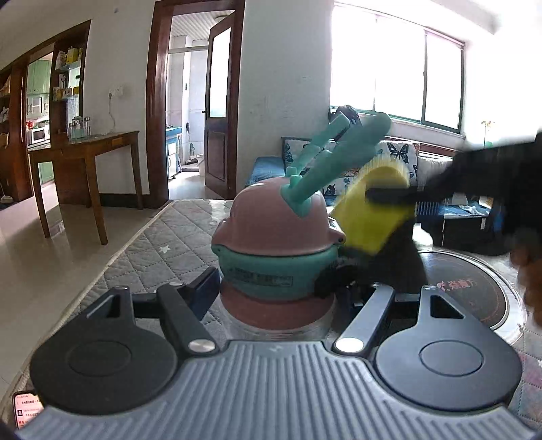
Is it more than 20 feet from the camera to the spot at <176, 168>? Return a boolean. False
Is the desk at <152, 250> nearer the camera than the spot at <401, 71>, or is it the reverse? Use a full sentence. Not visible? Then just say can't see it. Between the desk at <152, 250> and the spot at <401, 71>, the one closer to the camera is the desk at <152, 250>.
